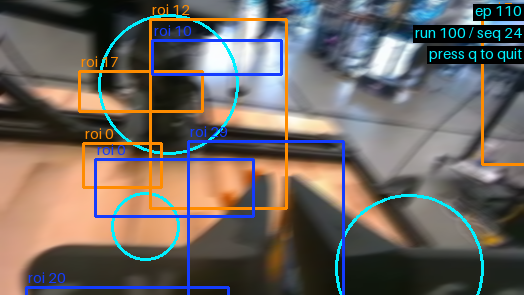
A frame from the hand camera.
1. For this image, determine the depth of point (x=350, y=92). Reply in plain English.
Looks like 3.84m.
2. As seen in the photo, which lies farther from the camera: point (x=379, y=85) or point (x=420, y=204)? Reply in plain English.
Point (x=379, y=85) is the farther one.
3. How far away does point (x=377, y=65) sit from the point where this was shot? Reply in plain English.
Approximately 4.61m.
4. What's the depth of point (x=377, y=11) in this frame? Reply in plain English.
Close to 4.24m.
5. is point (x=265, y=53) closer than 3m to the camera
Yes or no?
No.
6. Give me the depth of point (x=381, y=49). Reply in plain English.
I'd estimate 4.59m.
